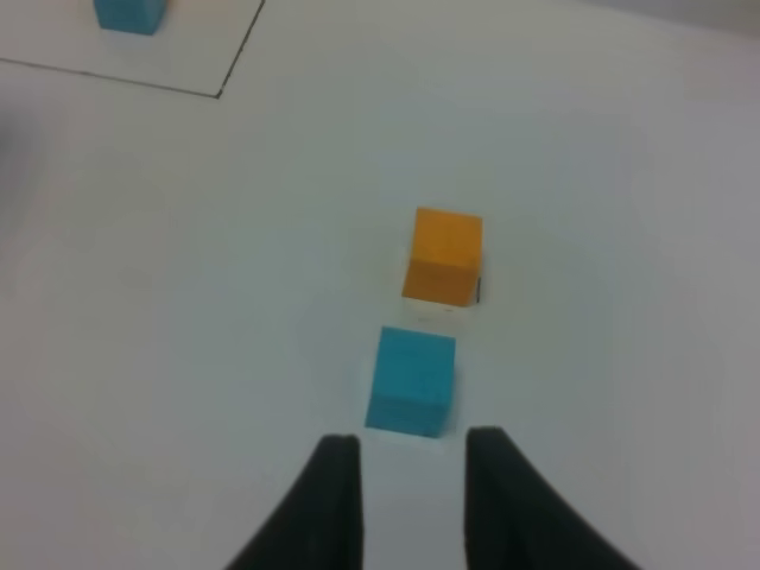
(1) When a scanner sweeps this picture from top to bottom, does it reach the blue cube at [412, 385] later than the blue block at [120, 20]?
Solution: yes
(2) Split the photo with one vertical cut so the orange cube at [447, 249] and the blue block at [120, 20] land in different parts: is the orange cube at [447, 249] in the left or right part?
Solution: right
(3) If a cursor that belongs on the blue block at [120, 20] sat on the blue cube at [412, 385] instead, which way would it be off, right or left?
Solution: right
